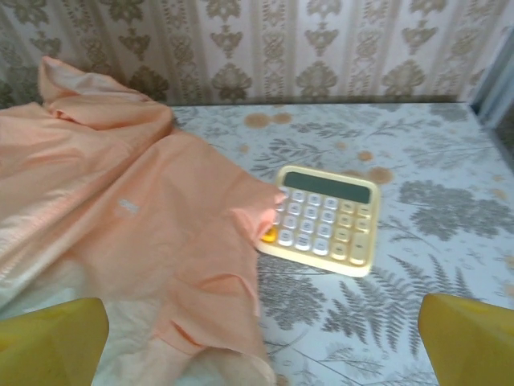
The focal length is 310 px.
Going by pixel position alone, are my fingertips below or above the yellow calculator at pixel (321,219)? below
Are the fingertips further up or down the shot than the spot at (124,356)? up
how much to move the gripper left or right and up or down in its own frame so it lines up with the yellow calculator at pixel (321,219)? right: 6.8 centimeters and down: 9.7 centimeters
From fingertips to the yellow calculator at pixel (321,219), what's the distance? 25.4 centimeters
